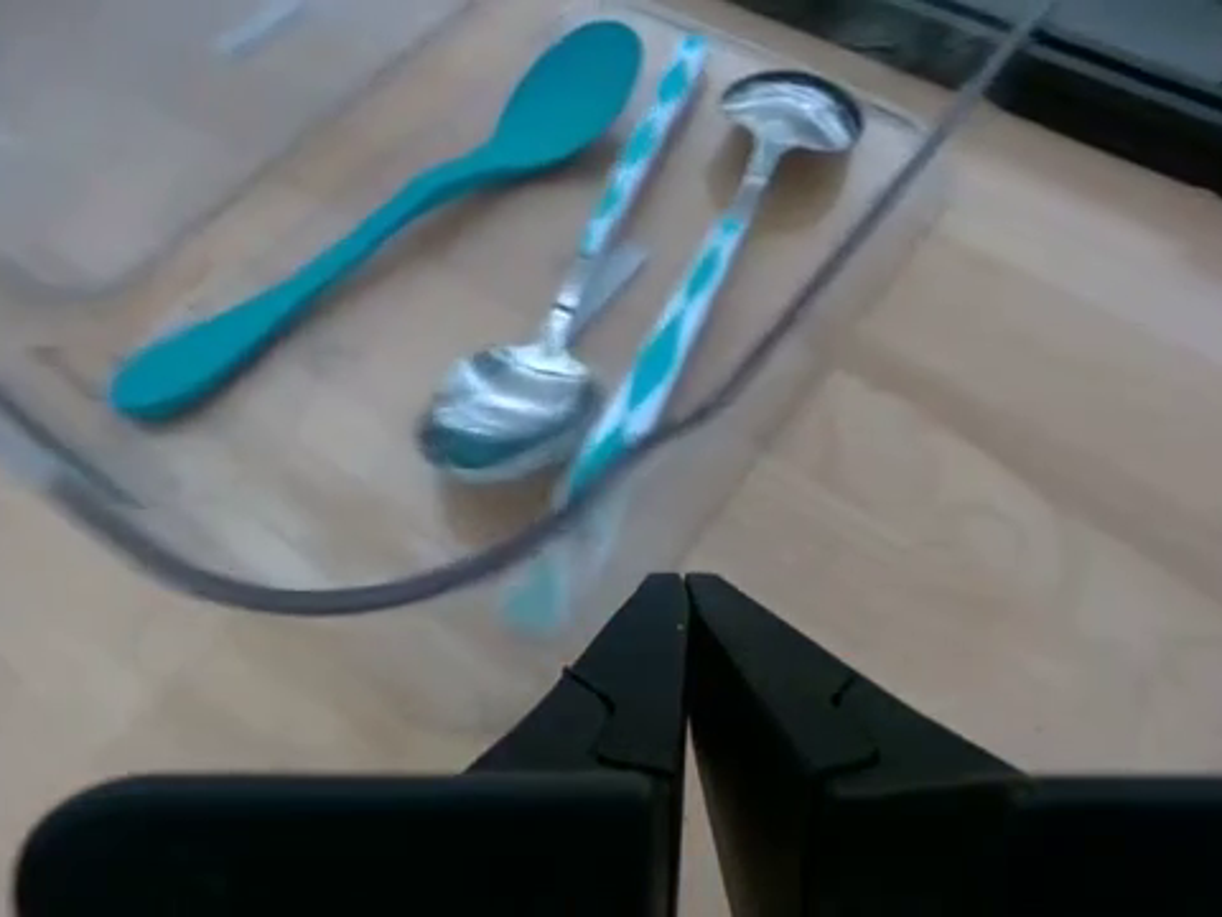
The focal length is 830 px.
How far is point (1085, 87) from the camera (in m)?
0.25
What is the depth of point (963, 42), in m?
0.26
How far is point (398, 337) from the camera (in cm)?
21.5
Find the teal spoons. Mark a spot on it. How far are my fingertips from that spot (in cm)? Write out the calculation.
Where the fingertips would meet: pixel (678, 603), depth ≈ 10.9 cm
Teal spoons: pixel (393, 217), depth ≈ 22.5 cm
Ahead = object depth − fingertip depth = 22.5 − 10.9 = 11.6 cm
Right of the fingertips ≈ -6.7 cm
Down from the fingertips ≈ -8.6 cm
Total distance = √(ahead² + right² + down²) = √(11.6² + (-6.7)² + (-8.6)²) = 15.9 cm
